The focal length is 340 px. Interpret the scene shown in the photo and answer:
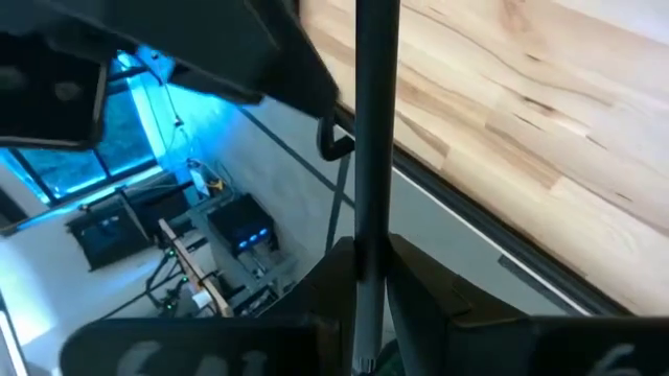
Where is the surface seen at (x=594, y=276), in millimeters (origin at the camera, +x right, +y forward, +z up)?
(274, 358, -91)

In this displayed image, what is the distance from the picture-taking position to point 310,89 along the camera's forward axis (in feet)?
0.338

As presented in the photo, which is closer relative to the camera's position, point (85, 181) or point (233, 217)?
point (233, 217)

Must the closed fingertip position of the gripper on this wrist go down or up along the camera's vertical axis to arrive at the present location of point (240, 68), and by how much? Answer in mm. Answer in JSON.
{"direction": "up", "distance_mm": 45}

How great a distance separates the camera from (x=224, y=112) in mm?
3047

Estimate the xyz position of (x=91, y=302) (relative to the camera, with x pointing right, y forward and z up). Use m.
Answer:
(-2.697, 3.666, -1.214)

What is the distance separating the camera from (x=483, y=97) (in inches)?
14.03

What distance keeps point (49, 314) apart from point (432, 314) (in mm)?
4810

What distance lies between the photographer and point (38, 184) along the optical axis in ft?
12.653

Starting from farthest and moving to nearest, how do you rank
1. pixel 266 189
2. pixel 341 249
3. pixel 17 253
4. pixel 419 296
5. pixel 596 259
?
pixel 17 253 > pixel 266 189 > pixel 596 259 > pixel 341 249 > pixel 419 296

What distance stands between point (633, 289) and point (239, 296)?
3.193 metres

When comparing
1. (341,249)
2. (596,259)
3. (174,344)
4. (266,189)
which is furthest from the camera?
(266,189)

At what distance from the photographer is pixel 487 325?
0.153ft

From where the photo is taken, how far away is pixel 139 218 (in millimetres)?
3886

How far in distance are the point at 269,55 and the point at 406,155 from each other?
42.6 centimetres

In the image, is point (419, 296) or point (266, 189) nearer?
point (419, 296)

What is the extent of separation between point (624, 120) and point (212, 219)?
3402mm

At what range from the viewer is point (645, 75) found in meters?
0.255

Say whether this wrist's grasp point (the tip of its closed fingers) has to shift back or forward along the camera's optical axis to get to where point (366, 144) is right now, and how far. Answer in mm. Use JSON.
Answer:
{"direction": "back", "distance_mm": 23}

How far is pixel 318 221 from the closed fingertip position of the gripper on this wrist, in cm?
260.6

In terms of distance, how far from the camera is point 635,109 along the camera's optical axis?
26.8 cm

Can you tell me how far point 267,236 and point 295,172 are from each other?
1157mm

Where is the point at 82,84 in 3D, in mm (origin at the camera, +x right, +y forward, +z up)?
(-107, 140, 45)

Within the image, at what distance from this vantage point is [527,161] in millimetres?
354

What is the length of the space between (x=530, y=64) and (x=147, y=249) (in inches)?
170.52

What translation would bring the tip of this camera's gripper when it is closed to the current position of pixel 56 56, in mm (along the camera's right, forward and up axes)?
(-118, 20, 71)

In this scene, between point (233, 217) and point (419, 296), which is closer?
point (419, 296)
